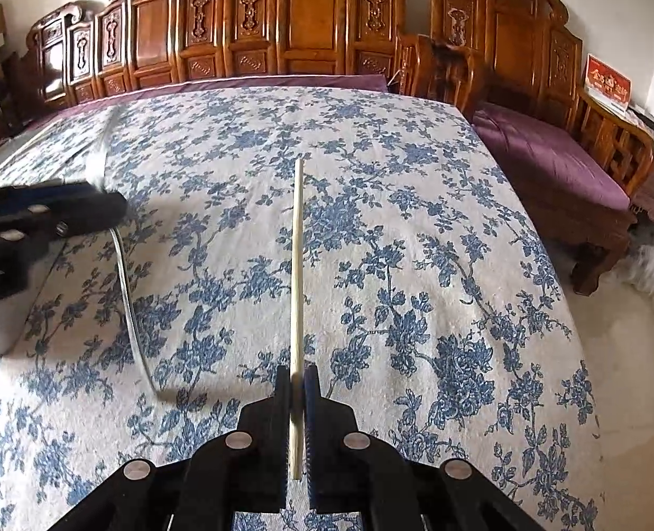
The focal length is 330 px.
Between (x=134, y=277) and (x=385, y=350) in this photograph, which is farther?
(x=134, y=277)

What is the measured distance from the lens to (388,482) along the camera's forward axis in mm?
60

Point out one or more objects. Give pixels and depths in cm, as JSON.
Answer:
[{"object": "pale wooden chopstick", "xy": [297, 258], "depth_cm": 16.3}]

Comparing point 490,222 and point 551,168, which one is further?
point 551,168

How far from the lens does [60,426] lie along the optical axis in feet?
0.48

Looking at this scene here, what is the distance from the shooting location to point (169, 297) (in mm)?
230

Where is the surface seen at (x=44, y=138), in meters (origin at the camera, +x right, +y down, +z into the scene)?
(-0.692, -0.349, 0.542)

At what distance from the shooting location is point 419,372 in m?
0.20

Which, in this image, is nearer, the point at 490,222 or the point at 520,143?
the point at 490,222

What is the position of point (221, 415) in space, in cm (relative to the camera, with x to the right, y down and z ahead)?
(-6.2, 8.8, 17.1)

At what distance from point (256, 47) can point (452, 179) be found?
1.12 m

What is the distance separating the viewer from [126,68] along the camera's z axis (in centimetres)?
110.5

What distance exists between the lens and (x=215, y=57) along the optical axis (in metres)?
1.10

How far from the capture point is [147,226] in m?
0.29

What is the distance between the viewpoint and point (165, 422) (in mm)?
163

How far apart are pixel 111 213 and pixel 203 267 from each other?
132 mm

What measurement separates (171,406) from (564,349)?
0.984 feet

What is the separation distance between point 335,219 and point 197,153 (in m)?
0.23
